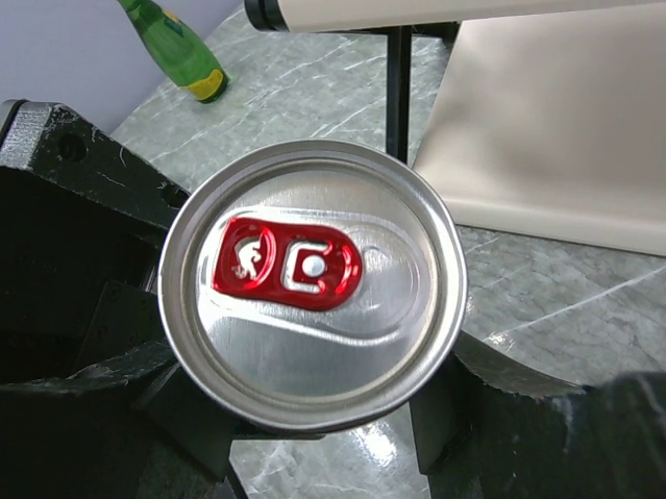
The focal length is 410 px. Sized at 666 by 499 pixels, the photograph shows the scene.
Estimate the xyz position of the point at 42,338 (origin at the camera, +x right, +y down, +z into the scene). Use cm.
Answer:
(-9.3, 2.8, 13.1)

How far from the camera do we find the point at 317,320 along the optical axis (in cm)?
7.6

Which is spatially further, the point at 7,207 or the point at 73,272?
the point at 73,272

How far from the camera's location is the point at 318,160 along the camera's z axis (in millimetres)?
88

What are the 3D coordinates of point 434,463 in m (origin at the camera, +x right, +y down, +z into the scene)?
(0.023, 0.048, 0.092)

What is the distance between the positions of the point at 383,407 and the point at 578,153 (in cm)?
32.2

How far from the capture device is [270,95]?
0.548 metres

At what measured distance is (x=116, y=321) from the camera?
5.95 inches

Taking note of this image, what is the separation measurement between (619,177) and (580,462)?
12.70 inches

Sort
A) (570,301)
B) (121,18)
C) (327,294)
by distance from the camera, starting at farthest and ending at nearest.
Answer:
(121,18)
(570,301)
(327,294)

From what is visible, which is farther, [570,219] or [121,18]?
[121,18]

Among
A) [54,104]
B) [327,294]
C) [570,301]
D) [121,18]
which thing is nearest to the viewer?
[327,294]

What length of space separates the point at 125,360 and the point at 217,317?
0.024 metres

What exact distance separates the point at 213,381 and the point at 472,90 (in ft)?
1.258

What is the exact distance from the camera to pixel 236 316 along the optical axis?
0.253 feet

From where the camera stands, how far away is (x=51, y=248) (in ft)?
0.404

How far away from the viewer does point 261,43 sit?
61.0 cm

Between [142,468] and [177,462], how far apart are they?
1.3 centimetres

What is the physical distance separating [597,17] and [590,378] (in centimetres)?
31.1

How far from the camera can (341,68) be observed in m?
0.511

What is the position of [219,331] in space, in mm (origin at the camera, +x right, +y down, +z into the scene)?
(-21, 15, 77)

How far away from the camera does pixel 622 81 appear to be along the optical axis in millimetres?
322
